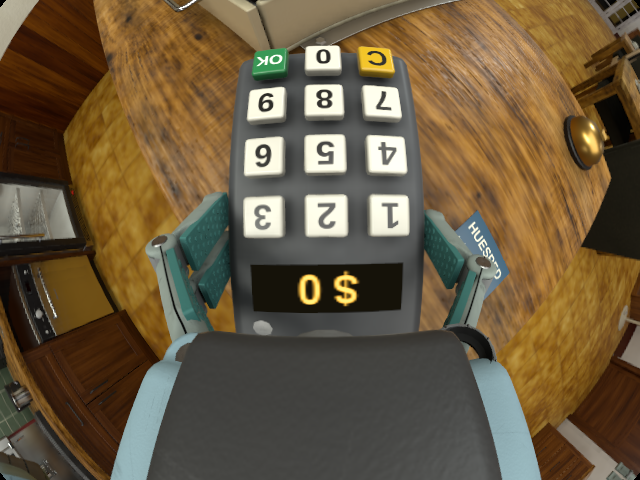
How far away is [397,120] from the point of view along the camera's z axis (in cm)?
10.8

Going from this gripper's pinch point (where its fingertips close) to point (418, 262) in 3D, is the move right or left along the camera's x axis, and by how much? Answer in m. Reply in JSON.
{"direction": "right", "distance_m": 0.049}

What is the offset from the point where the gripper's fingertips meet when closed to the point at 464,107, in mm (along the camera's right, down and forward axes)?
(156, -139, 68)

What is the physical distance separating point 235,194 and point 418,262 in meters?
0.104

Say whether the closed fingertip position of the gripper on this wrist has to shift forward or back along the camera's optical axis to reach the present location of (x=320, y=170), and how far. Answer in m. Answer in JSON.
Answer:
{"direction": "back", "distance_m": 0.025}

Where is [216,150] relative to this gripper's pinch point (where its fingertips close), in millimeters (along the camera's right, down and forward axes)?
(-108, -83, 80)

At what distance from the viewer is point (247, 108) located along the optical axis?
0.118m

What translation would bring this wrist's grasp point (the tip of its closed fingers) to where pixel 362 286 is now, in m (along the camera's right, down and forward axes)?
(0.018, 0.031, -0.013)

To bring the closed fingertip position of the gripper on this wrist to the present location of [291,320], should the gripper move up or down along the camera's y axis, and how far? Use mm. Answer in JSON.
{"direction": "down", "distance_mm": 50}

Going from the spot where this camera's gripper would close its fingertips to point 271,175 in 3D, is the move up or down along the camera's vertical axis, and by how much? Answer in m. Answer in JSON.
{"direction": "up", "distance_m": 0.024}

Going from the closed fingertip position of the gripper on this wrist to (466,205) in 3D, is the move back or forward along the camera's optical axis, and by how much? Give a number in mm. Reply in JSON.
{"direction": "forward", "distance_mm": 74}

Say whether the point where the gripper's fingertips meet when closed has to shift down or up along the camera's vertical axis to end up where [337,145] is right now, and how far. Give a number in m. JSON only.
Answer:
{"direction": "up", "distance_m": 0.037}

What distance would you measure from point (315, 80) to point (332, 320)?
135mm

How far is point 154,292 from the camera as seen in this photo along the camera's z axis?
3.826ft

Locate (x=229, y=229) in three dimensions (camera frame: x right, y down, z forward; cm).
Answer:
(-4.9, -0.6, 12.4)

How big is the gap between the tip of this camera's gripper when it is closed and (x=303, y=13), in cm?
21.3

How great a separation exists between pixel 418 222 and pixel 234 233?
0.098 meters

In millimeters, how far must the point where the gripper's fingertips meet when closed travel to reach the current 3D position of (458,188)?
160

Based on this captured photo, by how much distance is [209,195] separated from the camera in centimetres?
12.0

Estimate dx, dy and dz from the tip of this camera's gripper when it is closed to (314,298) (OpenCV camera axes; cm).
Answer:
(-0.6, 3.7, -1.2)
